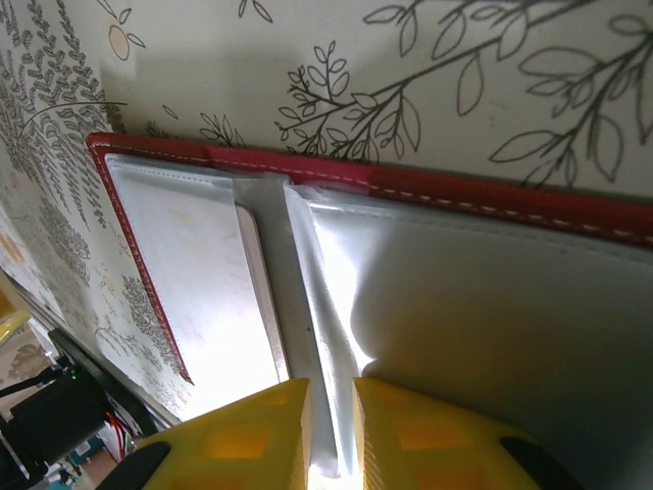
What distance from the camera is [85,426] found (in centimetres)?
35.2

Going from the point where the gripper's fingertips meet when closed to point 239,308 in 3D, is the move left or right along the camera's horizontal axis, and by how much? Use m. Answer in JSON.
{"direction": "left", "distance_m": 0.025}

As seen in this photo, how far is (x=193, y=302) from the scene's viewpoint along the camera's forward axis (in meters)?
0.120

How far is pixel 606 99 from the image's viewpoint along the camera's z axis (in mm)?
42

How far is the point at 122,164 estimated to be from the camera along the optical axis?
0.104 meters

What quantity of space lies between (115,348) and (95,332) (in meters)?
0.033

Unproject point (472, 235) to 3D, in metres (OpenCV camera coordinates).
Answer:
(0.020, -0.001, 0.057)

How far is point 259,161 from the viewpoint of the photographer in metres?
0.079

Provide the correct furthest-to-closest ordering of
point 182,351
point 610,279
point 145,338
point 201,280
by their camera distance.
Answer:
point 145,338, point 182,351, point 201,280, point 610,279

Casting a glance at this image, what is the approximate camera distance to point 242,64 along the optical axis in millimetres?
74

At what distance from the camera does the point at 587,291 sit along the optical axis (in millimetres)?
51

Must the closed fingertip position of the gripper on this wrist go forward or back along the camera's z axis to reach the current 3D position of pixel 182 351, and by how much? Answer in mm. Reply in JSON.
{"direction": "forward", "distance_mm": 57}

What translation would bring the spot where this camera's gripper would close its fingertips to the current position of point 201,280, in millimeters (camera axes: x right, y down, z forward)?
(-36, -26, 16)

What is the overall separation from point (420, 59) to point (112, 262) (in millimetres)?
176

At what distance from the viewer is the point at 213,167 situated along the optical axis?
3.48 inches

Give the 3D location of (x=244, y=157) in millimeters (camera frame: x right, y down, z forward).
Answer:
(-17, -18, 82)

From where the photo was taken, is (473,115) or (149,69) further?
(149,69)

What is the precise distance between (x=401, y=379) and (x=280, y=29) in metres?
0.069

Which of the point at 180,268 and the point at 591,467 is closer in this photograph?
the point at 591,467

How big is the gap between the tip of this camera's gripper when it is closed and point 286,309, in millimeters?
23

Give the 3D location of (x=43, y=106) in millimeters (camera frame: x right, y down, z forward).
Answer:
(-108, -52, 149)

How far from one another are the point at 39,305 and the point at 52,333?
35 millimetres

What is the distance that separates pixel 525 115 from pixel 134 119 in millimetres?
101

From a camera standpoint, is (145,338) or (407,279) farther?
(145,338)

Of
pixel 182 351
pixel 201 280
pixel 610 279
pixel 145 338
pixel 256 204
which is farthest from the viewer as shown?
pixel 145 338

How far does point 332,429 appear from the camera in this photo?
0.109 m
